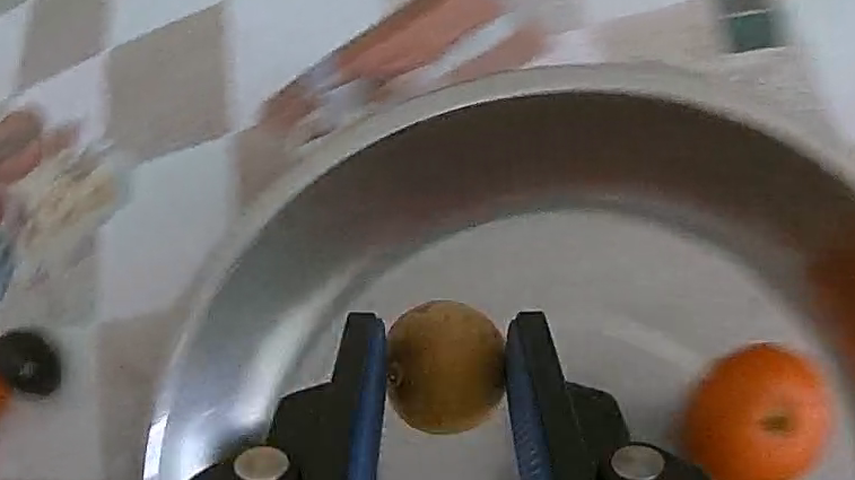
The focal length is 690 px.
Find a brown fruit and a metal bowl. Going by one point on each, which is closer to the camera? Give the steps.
Brown fruit: pixel (447, 366), depth ≈ 12.6 cm
Metal bowl: pixel (668, 149), depth ≈ 18.1 cm
Compare the depths: 12.6 < 18.1
Closer to the camera: brown fruit
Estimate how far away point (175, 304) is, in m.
0.231
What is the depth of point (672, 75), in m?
0.175
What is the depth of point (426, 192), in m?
0.202
